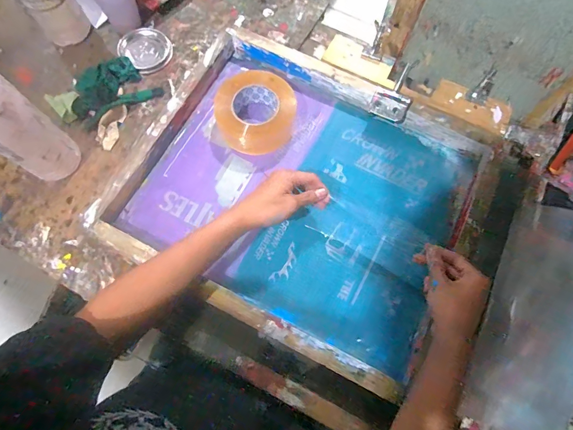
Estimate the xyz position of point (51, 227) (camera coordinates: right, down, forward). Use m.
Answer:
(-0.379, 0.020, 0.558)

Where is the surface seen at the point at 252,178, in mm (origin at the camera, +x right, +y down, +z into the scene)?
(-58, -61, 588)

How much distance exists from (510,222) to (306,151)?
0.340m

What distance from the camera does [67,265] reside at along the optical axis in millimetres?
543

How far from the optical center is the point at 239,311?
490mm

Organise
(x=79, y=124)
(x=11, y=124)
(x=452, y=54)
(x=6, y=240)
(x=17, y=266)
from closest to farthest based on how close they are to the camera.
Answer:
(x=11, y=124) < (x=6, y=240) < (x=79, y=124) < (x=452, y=54) < (x=17, y=266)

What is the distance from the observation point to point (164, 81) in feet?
2.118

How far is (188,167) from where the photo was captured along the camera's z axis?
59.9 cm

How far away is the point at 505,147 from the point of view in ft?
1.840

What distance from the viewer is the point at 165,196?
1.884 ft

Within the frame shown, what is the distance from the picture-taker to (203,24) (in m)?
0.686

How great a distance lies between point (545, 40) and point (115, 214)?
76.5 cm

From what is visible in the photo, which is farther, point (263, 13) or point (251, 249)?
point (263, 13)

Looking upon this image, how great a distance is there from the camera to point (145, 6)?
65.7cm

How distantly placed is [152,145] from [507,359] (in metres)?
0.621

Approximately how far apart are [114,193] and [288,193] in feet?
0.916

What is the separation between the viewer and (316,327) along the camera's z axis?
1.701ft

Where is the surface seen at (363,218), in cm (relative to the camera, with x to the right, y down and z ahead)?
(12.3, 0.5, 55.4)

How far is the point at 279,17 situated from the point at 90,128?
1.386 ft

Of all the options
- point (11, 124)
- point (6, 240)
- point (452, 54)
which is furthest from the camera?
point (452, 54)

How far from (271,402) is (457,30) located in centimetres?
70.5

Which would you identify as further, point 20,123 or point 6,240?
point 6,240

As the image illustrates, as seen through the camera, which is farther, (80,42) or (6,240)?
(80,42)
